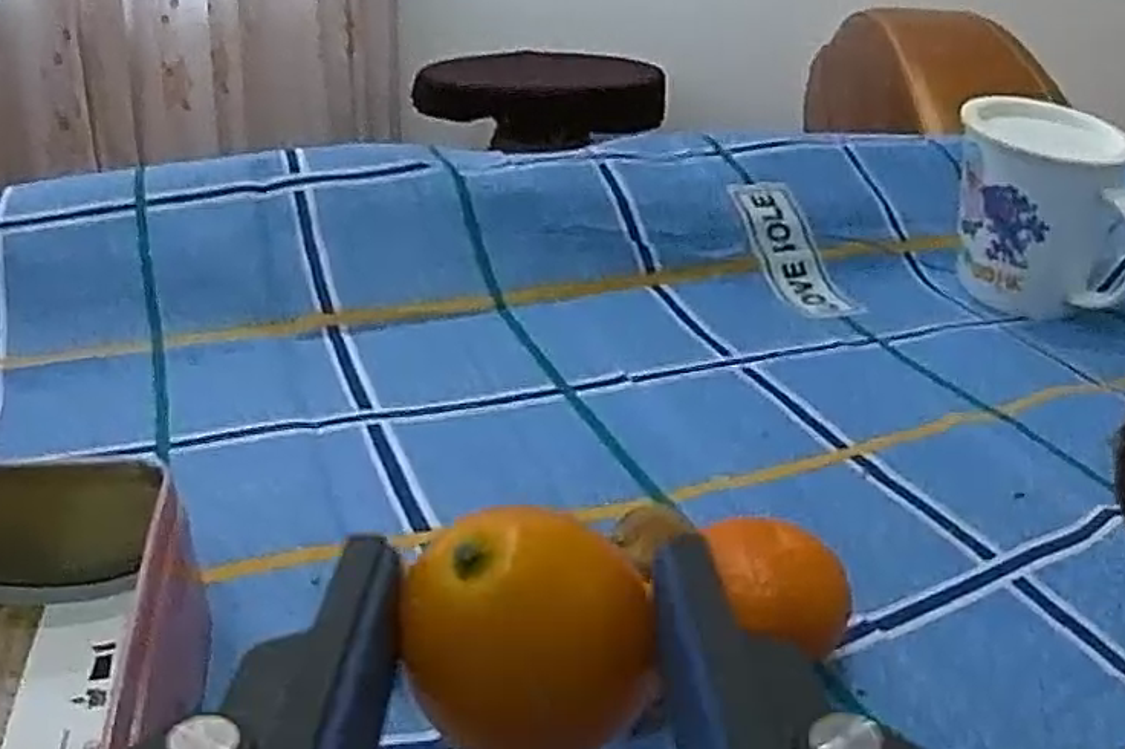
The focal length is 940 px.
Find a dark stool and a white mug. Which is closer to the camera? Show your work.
Dark stool: pixel (538, 94), depth: about 202.9 cm
White mug: pixel (1038, 223), depth: about 40.8 cm
Compare the depths: 40.8 < 202.9
Closer to the camera: white mug
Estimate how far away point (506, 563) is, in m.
0.105
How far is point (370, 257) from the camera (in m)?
0.421
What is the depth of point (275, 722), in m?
0.080
